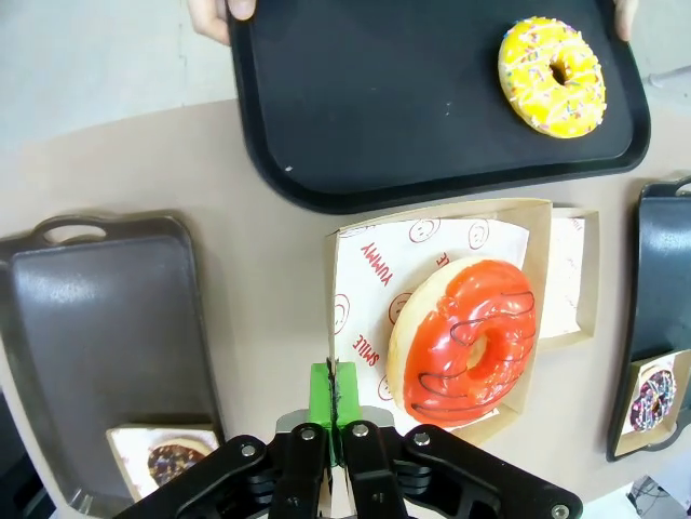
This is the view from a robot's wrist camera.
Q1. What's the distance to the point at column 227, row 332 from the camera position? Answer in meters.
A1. 0.377 meters

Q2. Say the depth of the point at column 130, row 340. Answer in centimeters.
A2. 36.7 centimeters

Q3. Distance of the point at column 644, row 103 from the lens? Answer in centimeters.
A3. 27.0 centimeters

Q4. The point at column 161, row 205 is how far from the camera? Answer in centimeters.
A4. 35.3 centimeters

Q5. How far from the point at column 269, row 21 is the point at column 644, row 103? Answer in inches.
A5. 13.6 inches

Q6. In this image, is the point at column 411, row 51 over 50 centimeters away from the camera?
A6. Nope

